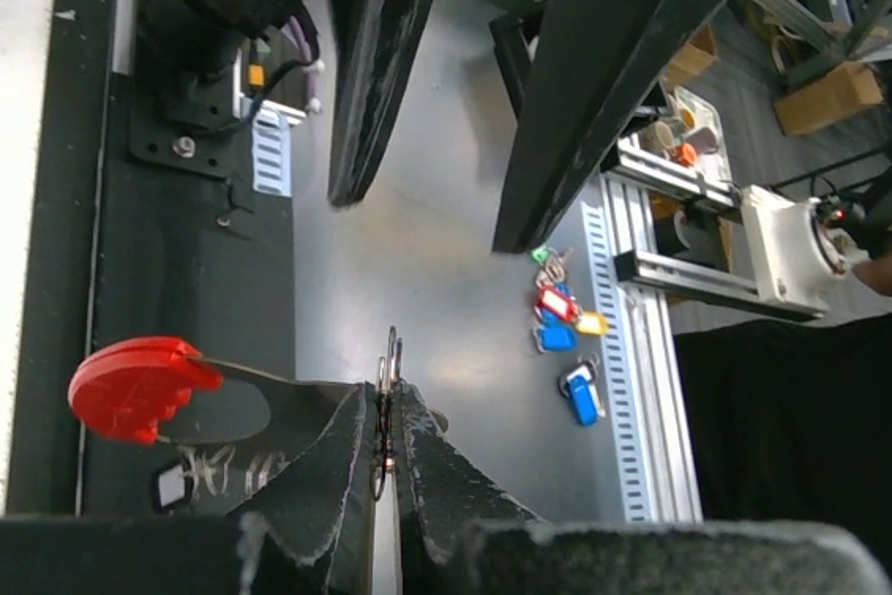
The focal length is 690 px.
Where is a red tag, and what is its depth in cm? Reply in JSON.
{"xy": [139, 377], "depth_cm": 16.5}
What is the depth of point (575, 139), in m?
0.116
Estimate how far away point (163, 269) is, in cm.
42.7
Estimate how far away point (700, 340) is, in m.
1.029
